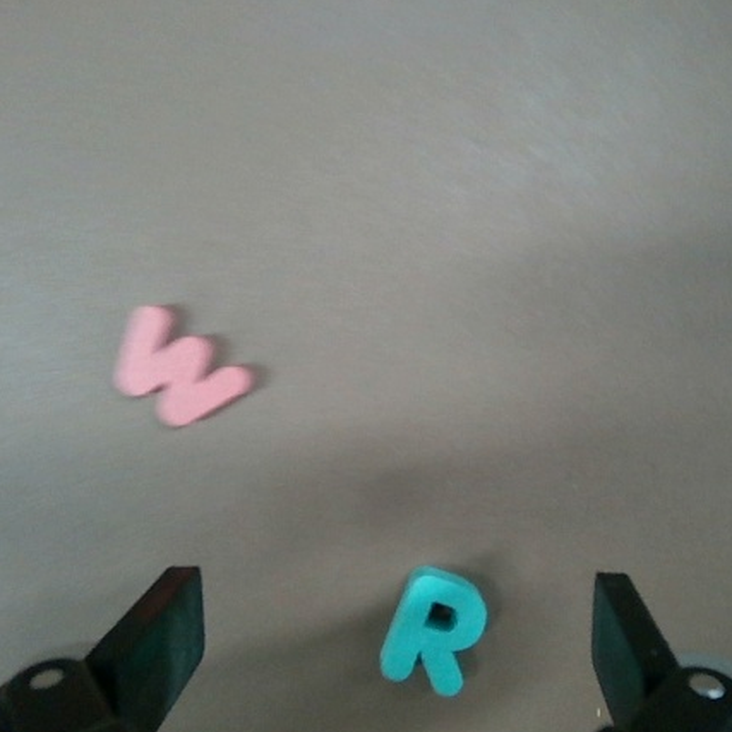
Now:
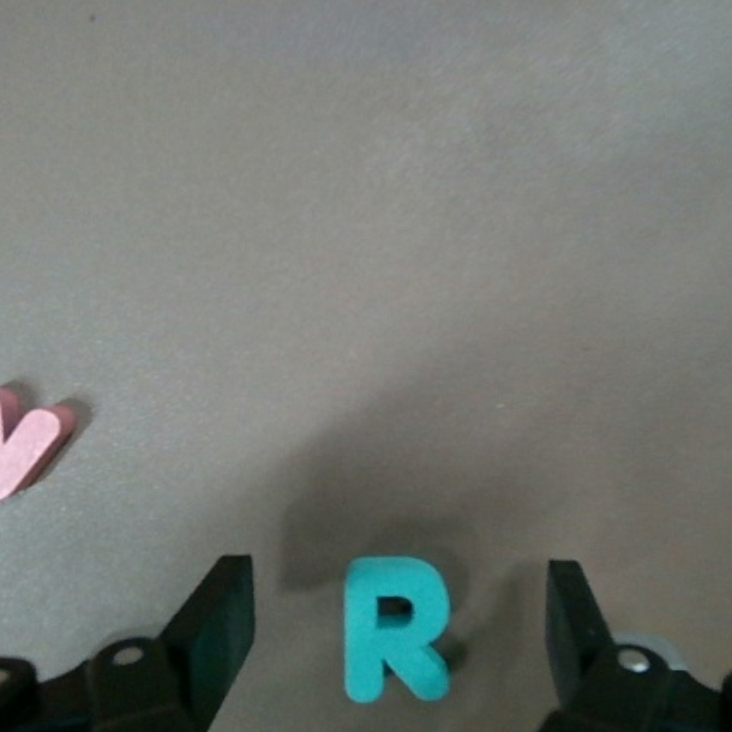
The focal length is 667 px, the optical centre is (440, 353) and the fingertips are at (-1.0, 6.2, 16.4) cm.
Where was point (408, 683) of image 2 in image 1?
[434, 679]
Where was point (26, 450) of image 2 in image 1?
[211, 393]
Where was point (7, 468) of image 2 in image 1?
[191, 403]
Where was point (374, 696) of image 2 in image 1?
[403, 678]
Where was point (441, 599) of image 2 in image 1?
[480, 616]
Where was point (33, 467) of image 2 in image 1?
[211, 408]
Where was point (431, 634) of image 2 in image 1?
[465, 643]
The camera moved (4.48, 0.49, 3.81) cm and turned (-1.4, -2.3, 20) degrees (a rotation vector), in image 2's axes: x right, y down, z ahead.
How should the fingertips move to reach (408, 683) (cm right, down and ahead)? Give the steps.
In image 1: (434, 679)
Lens distortion: small
With the camera's turn undone = (434, 679) rotated by (1.4, 2.3, -20) degrees = (568, 639)
Shift in x = 568 − 408 = 160 px
Pixels from centre = 568 − 440 = 128 px
Depth = (focal length × move right − pixels from centre × move ahead) ÷ shift = (667 × 4.48 − 128 × 3.81) ÷ 160 = (2988.16 − 487.68) ÷ 160 = 2500.48 ÷ 160 = 15.6 cm
Right of the camera = (x − centre x) × depth ÷ focal length = (408 − 440) × 15.6 ÷ 667 = -0.7 cm
Down from the camera = (y − centre y) × depth ÷ focal length = (683 − 353) × 15.6 ÷ 667 = 7.7 cm
Offset = (right, down, depth) − fingertips = (-0.7, 7.7, 15.6) − (-1.0, 6.2, 16.4) = (0.3, 1.5, -0.8) cm
Is that point where the fingertips would close? maybe
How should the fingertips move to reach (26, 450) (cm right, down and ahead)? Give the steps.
In image 1: (211, 393)
Lens distortion: small
With the camera's turn undone = (211, 393) rotated by (1.4, 2.3, -20) degrees = (265, 447)
Shift in x = 265 − 26 = 239 px
Pixels from centre = 265 − 440 = -175 px
Depth = (focal length × move right − pixels from centre × move ahead) ÷ shift = (667 × 4.48 − (-175) × 3.81) ÷ 239 = (2988.16 − (-666.75)) ÷ 239 = 3654.91 ÷ 239 = 15.3 cm
Right of the camera = (x − centre x) × depth ÷ focal length = (26 − 440) × 15.3 ÷ 667 = -9.5 cm
Down from the camera = (y − centre y) × depth ÷ focal length = (450 − 353) × 15.3 ÷ 667 = 2.2 cm
Offset = (right, down, depth) − fingertips = (-9.5, 2.2, 15.3) − (-1.0, 6.2, 16.4) = (-8.5, -4.0, -1.1) cm
Is that point where the fingertips would close? no
